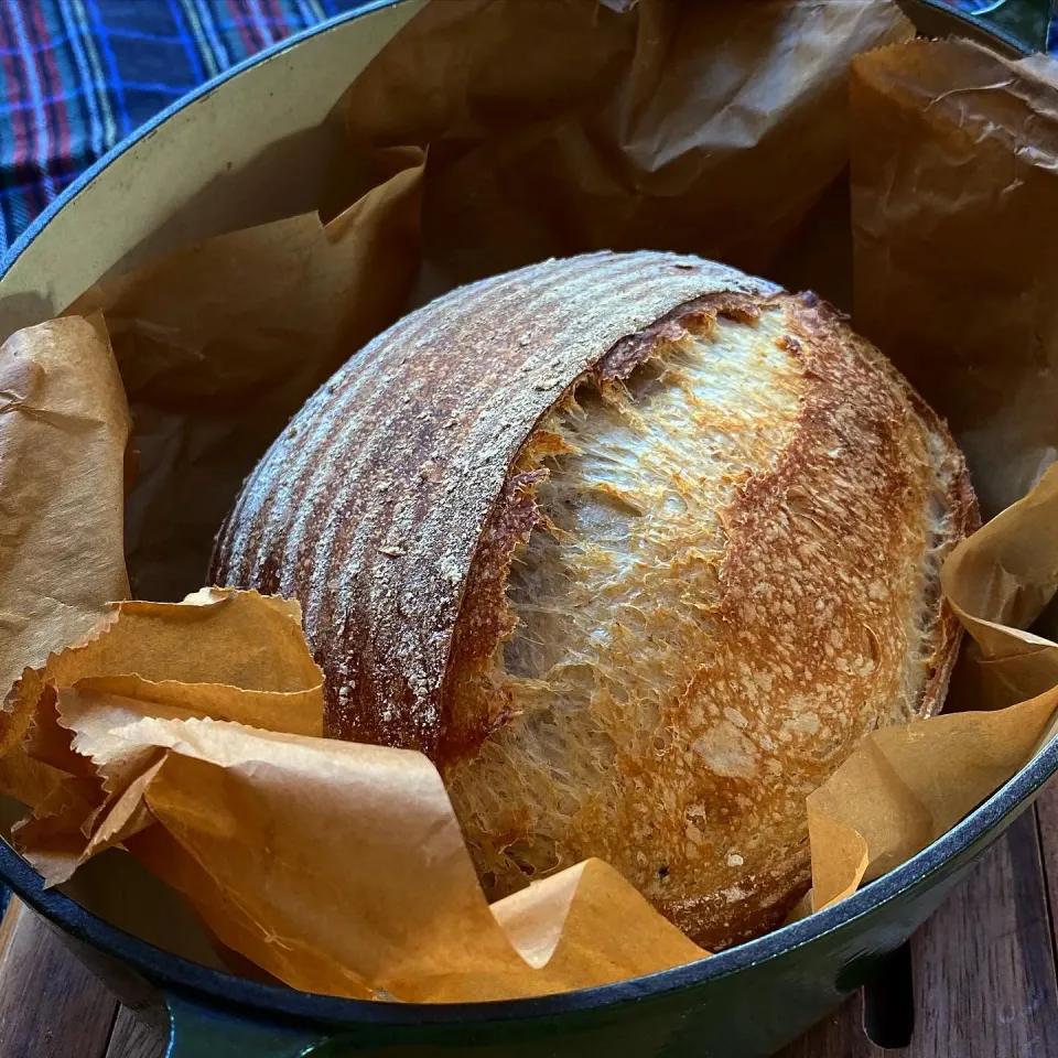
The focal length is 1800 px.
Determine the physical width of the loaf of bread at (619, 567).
195 mm.
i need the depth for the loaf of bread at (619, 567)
490 mm.
